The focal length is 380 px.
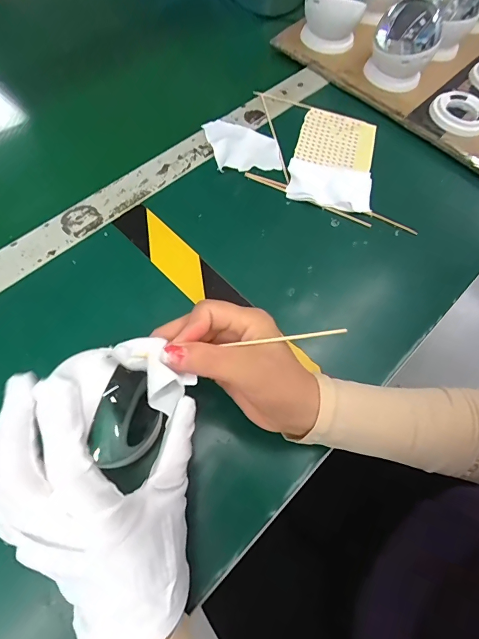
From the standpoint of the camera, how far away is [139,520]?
19.4 cm

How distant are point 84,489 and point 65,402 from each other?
0.133 feet

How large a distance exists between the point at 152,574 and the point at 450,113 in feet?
1.876

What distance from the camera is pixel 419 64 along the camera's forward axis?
0.490 m

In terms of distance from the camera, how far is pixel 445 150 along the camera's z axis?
479 mm

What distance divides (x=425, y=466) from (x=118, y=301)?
29.4 centimetres

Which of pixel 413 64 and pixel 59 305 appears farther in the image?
pixel 413 64

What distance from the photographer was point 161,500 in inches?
8.15

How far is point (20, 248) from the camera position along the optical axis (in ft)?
1.205

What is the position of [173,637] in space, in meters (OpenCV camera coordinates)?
(-0.035, 0.169, 0.204)

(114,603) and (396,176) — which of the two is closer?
(114,603)

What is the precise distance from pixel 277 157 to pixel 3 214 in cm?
87.8

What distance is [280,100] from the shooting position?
49.4 cm

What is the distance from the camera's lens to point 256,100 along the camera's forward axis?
1.596ft

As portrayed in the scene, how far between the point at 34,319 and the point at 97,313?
55 millimetres

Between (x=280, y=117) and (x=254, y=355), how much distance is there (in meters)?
0.364

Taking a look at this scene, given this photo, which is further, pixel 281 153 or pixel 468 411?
pixel 281 153

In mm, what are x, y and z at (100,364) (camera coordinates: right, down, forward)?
(-89, 29, 246)

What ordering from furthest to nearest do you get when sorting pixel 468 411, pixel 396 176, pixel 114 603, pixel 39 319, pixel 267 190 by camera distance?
pixel 396 176 → pixel 267 190 → pixel 39 319 → pixel 468 411 → pixel 114 603

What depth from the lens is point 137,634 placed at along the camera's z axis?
19.6 centimetres

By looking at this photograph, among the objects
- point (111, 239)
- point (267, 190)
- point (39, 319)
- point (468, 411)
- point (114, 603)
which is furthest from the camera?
point (267, 190)

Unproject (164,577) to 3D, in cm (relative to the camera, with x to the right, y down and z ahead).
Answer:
(-3.9, 13.5, 20.1)

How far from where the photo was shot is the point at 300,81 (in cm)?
52.3
